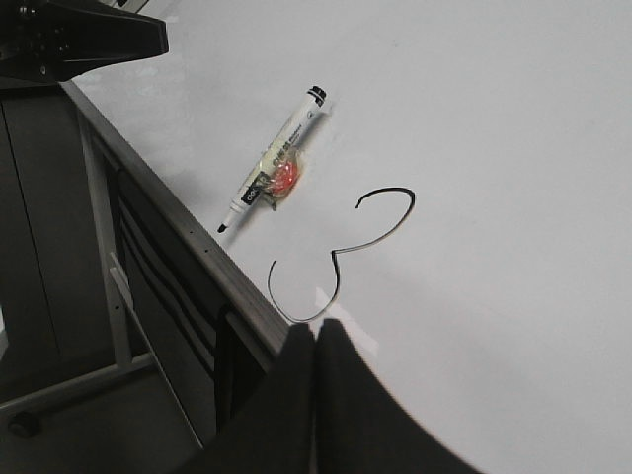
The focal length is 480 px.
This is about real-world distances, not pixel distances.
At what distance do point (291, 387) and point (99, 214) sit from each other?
3.655ft

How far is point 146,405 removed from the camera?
129.2 cm

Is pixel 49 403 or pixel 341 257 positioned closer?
pixel 341 257

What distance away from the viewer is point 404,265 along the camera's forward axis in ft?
0.97

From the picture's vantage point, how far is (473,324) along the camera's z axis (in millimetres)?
255

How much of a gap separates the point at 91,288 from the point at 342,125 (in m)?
1.03

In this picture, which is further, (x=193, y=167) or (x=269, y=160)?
(x=193, y=167)

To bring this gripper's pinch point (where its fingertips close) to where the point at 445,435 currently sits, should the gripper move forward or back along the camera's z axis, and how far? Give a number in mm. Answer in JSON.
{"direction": "forward", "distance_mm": 122}

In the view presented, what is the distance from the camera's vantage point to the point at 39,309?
116.7cm

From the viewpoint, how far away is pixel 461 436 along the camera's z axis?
0.771 feet

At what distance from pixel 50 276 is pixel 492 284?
114.2 centimetres

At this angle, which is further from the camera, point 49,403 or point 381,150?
point 49,403

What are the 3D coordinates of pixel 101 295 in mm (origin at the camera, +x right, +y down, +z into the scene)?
(-551, 174, 1227)

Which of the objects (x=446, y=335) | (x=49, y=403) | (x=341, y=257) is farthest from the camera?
(x=49, y=403)

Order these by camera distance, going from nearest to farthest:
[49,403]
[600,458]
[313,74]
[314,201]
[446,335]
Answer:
[600,458], [446,335], [314,201], [313,74], [49,403]

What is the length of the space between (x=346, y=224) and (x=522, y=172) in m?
0.12

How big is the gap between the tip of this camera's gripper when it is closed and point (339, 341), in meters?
0.02

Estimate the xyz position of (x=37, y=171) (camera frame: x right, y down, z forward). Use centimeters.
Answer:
(-58.1, -11.4, 100.2)

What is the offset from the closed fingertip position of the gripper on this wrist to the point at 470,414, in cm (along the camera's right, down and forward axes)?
(7.3, 5.9, 12.0)

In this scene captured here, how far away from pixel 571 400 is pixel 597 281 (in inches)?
2.25

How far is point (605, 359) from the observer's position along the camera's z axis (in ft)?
0.71

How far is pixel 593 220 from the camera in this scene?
0.25m

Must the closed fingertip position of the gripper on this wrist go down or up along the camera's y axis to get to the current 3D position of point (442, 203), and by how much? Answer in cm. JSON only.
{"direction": "up", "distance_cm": 4.6}

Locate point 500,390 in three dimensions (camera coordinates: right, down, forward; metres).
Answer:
(0.087, 0.079, 0.234)

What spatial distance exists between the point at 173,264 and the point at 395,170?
0.939 feet

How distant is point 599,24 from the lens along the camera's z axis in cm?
29.5

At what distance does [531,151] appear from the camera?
0.925ft
